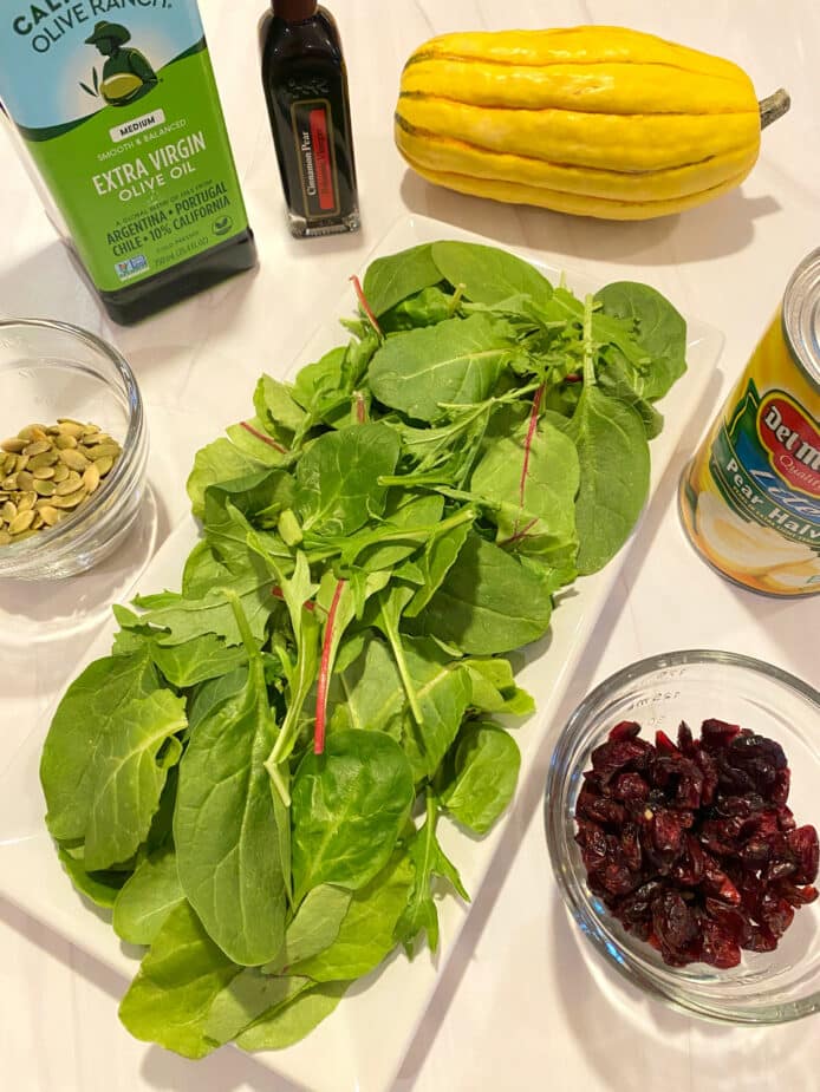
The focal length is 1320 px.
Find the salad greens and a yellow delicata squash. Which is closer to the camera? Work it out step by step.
Salad greens: pixel (353, 638), depth ≈ 44.8 cm
Yellow delicata squash: pixel (579, 122), depth ≈ 55.4 cm
Comparison: 44.8 < 55.4
Answer: salad greens
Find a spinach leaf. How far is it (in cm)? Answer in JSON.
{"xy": [234, 824], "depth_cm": 41.5}
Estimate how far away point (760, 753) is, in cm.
45.8
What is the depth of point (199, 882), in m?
0.41
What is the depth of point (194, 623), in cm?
45.0
